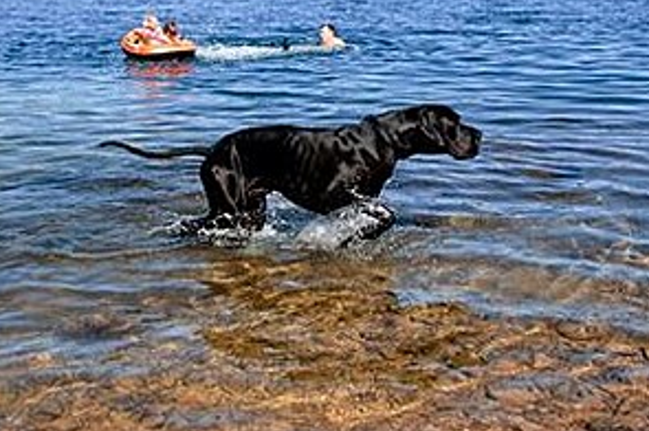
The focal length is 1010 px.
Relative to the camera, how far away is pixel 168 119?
16810mm

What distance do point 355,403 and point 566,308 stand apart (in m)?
2.00

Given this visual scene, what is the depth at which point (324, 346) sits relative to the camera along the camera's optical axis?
6.61 meters

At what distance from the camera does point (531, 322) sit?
22.2 ft

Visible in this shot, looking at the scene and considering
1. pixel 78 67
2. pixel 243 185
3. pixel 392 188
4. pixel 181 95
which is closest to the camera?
pixel 243 185

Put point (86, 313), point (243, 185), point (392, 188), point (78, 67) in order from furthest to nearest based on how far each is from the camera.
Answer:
1. point (78, 67)
2. point (392, 188)
3. point (243, 185)
4. point (86, 313)

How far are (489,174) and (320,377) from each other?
5673 mm

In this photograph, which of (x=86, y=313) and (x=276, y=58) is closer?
(x=86, y=313)

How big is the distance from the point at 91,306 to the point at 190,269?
1044 mm

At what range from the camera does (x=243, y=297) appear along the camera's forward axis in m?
7.61

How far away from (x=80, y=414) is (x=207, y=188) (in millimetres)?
3456

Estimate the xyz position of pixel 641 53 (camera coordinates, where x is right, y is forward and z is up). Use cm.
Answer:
(764, 2373, 389)

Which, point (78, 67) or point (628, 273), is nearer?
point (628, 273)

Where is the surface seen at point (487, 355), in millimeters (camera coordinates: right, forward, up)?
(1013, 6295, -863)

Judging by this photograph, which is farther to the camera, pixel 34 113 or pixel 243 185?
pixel 34 113

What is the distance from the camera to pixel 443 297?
7355mm

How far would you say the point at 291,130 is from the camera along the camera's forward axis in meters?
8.76

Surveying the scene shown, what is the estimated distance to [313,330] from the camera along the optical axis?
6905 mm

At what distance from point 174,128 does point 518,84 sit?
7.20 meters

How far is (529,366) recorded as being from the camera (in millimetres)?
6084

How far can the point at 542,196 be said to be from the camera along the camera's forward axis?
1012 centimetres

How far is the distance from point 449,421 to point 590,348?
4.36 ft

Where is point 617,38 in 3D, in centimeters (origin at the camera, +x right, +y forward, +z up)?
(832, 2797, 502)
